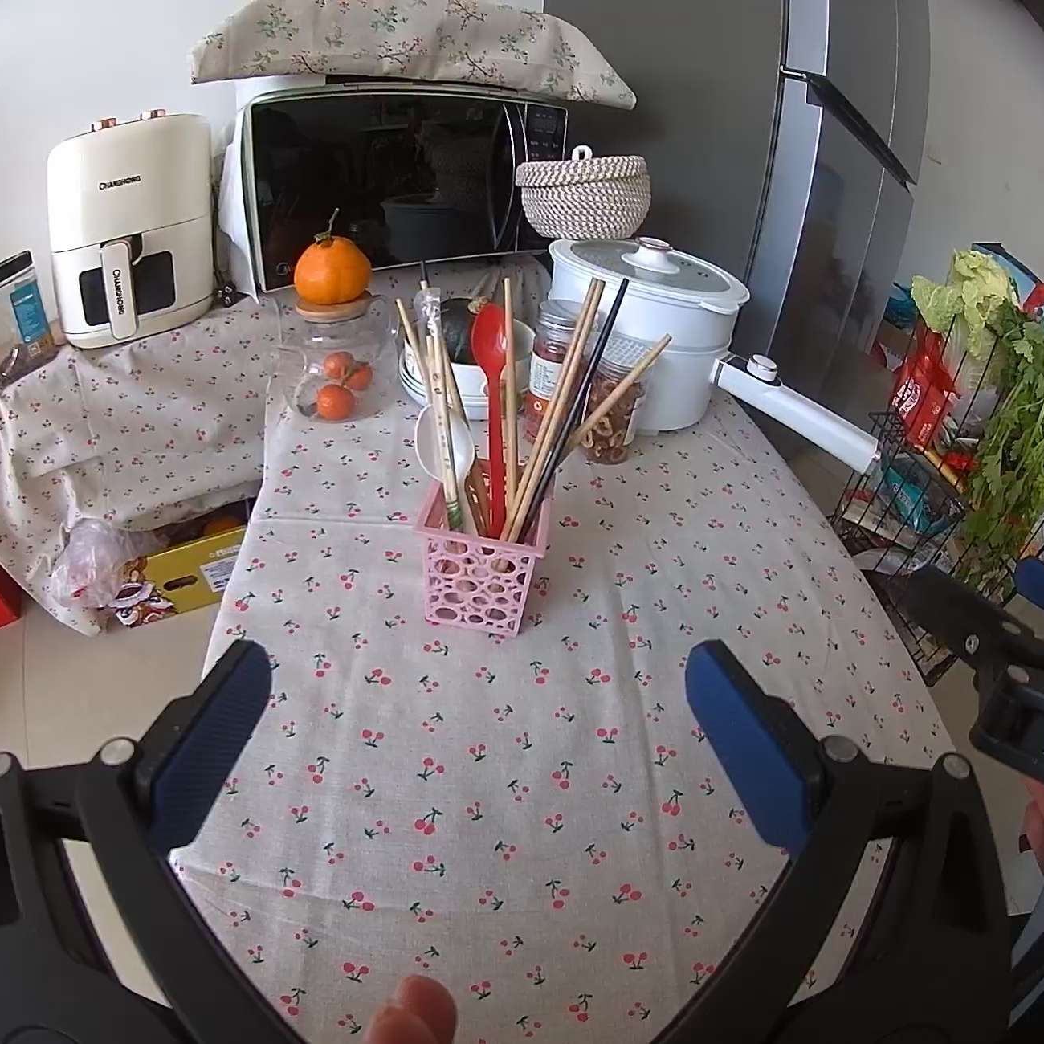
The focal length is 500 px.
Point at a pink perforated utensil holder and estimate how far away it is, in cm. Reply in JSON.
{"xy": [478, 581], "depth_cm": 31.1}
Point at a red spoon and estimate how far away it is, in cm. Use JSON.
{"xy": [487, 332], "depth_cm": 31.2}
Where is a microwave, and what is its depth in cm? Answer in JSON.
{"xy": [415, 165], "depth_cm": 51.1}
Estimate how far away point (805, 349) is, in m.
0.711
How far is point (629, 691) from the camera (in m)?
0.313
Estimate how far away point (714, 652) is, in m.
0.097
